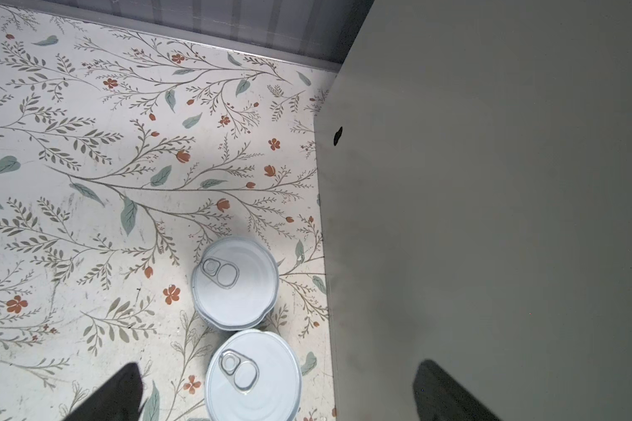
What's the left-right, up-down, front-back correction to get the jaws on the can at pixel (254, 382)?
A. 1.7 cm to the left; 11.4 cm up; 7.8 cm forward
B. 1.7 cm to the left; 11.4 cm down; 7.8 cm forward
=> B
